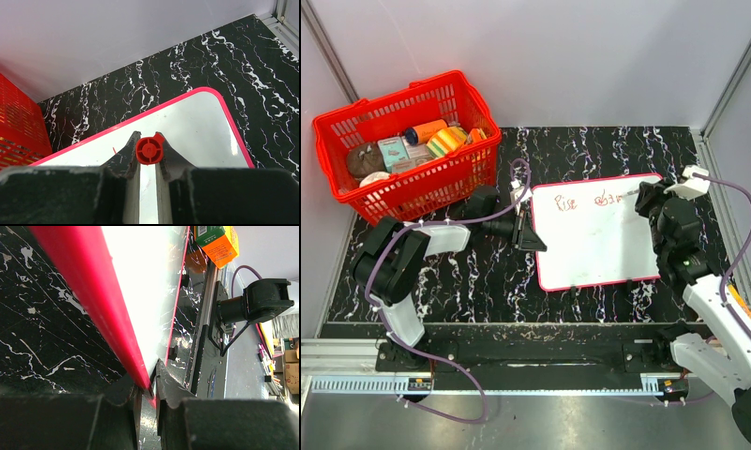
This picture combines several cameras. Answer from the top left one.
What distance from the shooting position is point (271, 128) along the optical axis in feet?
1.157

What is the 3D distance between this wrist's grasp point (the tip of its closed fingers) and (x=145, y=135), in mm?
96

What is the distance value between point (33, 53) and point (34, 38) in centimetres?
5.6

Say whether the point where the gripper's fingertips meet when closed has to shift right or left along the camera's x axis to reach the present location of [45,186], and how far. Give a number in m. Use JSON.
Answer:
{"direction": "left", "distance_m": 0.017}

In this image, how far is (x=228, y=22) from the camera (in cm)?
55.3

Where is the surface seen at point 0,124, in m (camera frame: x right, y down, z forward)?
(-0.333, 0.024, 0.398)

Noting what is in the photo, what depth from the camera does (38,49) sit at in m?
0.543

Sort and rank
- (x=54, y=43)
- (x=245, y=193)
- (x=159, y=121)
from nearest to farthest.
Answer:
1. (x=245, y=193)
2. (x=159, y=121)
3. (x=54, y=43)

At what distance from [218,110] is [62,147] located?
1.596 ft

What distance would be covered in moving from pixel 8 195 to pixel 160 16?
0.564 meters

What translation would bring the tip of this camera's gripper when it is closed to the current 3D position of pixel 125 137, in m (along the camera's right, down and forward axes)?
(-0.033, 0.013, 0.100)

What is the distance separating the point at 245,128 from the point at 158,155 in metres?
0.335

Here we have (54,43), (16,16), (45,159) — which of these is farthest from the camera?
(54,43)

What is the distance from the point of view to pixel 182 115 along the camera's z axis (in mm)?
233

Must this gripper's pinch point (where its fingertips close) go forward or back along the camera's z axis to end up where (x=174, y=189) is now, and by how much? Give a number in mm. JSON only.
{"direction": "back", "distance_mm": 102}

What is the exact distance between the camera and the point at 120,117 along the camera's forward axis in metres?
0.516

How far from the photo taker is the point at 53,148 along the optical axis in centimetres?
55.4

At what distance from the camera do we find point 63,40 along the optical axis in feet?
1.742

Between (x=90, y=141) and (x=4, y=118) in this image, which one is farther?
(x=4, y=118)

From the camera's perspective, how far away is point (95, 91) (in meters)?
0.626

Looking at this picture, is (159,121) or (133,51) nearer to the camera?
(159,121)

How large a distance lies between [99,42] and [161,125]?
42.6 centimetres

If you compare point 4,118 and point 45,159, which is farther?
point 4,118

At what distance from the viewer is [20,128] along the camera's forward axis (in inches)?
18.07

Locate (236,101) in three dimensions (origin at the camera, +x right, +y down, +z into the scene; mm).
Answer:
(192, -28, 410)

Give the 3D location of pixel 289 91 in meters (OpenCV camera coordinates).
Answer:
(0.288, -0.048, 0.378)

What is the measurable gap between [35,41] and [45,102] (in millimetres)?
263
